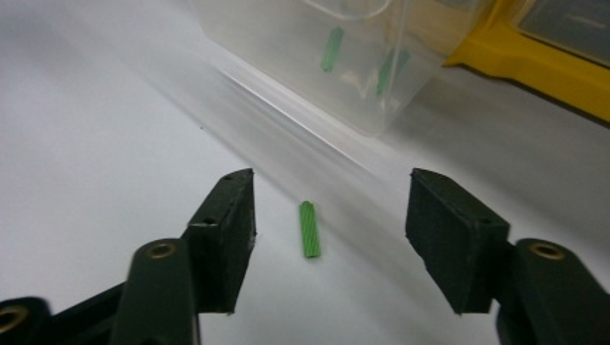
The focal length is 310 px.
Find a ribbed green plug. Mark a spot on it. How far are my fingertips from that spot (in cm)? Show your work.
Where the fingertips would meet: pixel (329, 190), depth: about 11.2 cm
Ribbed green plug: pixel (308, 230), depth: about 13.7 cm
Ahead = object depth - fingertip depth = 13.7 - 11.2 = 2.5 cm
Right of the fingertips: about -0.7 cm
Down from the fingertips: about 1.9 cm
Total distance = sqrt(ahead^2 + right^2 + down^2) = sqrt(2.5^2 + (-0.7)^2 + 1.9^2) = 3.2 cm
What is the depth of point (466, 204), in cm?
7.8
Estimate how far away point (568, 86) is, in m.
0.138
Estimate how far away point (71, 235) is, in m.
0.152
